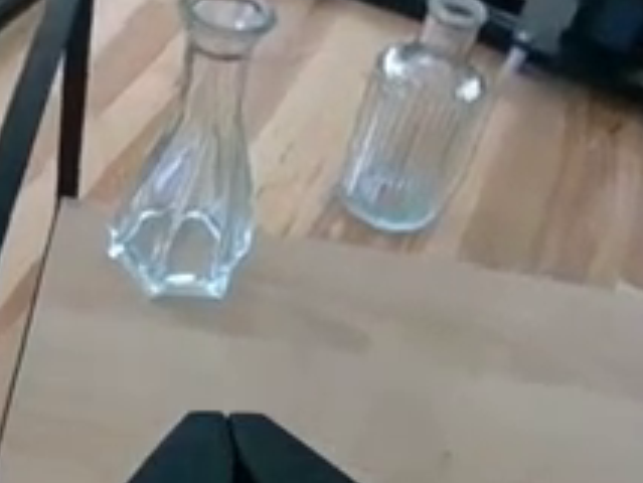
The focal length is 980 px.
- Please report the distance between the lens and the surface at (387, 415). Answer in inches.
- Around 16.2 in.
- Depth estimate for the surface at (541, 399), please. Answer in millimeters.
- Around 440 mm.
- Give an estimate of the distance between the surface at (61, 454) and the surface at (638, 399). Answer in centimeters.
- Around 25.5 cm.
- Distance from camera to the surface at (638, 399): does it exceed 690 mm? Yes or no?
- No.
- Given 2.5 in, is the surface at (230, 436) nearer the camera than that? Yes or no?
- No.
